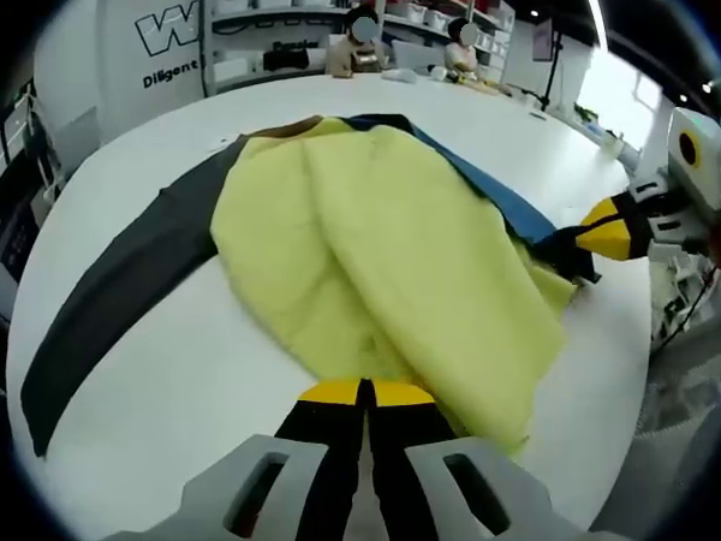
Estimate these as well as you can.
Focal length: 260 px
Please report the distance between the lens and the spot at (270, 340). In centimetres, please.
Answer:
Somewhere near 13.5cm.
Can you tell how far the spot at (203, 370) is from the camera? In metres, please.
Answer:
That's 0.117m.
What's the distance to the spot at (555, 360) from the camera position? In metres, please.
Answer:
0.130m.
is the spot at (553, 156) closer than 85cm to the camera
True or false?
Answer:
True.
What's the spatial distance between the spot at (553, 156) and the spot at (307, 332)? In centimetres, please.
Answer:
Just about 61.8cm.
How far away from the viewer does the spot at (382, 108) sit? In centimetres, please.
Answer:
Somewhere near 44.3cm.
